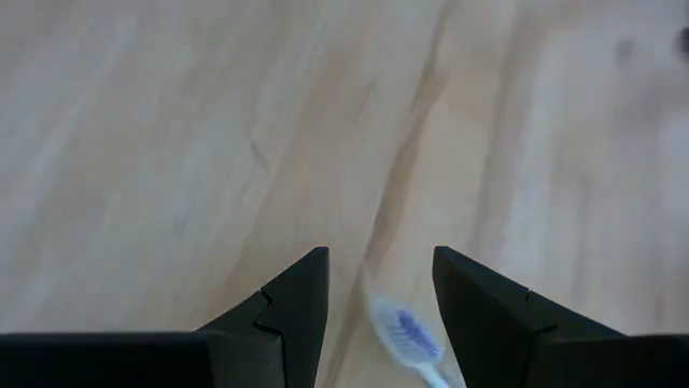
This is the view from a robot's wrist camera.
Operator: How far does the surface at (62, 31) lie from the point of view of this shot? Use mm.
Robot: around 129 millimeters
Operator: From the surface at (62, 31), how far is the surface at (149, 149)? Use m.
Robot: around 0.055 meters
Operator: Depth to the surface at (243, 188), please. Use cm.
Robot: around 13.8 centimeters
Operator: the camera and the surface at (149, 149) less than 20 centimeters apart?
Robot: yes
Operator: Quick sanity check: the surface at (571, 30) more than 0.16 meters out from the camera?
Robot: yes
